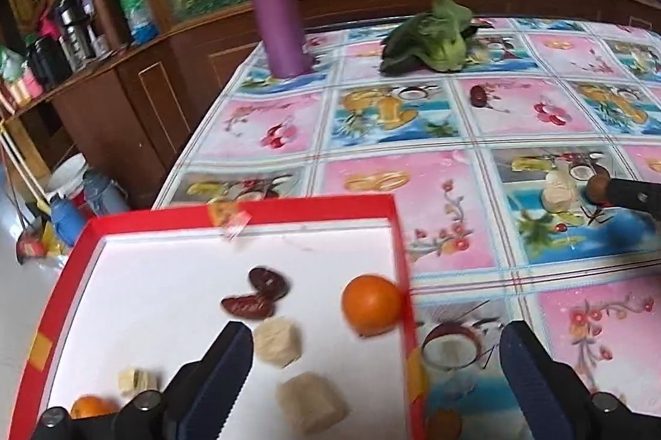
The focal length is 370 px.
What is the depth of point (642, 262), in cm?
21.3
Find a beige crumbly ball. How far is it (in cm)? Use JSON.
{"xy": [277, 344], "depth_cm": 18.3}
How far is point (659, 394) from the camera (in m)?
0.150
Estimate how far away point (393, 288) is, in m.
0.192
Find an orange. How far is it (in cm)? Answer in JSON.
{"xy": [370, 298], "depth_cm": 18.6}
